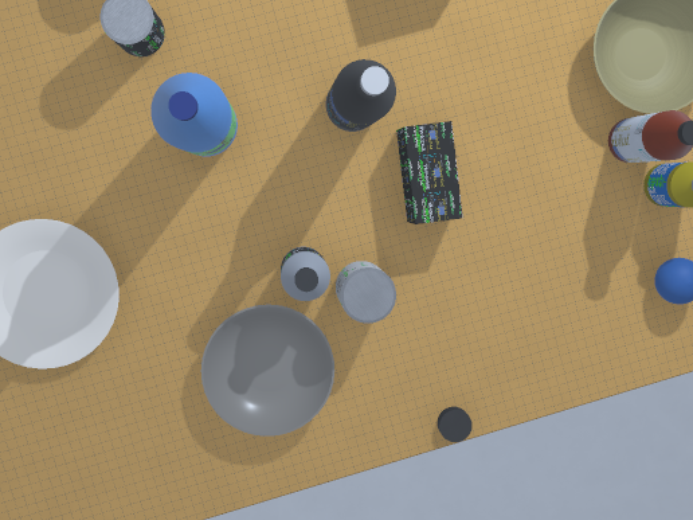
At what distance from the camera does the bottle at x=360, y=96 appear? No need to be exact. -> 3 ft
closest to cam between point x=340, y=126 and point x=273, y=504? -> point x=340, y=126
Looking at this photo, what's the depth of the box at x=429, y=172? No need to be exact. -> 4 ft
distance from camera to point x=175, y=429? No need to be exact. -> 4 ft
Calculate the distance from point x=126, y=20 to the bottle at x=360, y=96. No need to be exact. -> 1 ft
